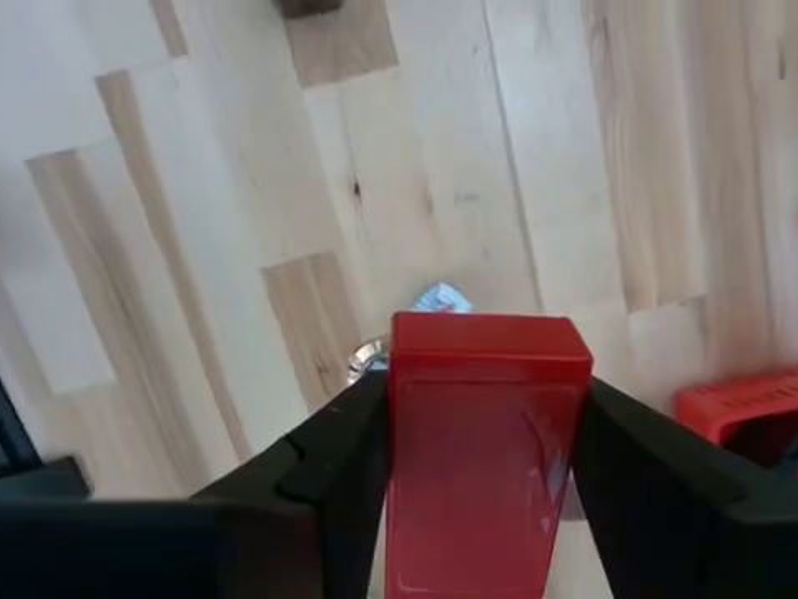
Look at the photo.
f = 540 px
Question: Please estimate the fingertips' distance from the red block. Reply in plain English.
Answer: roughly 0.6 inches

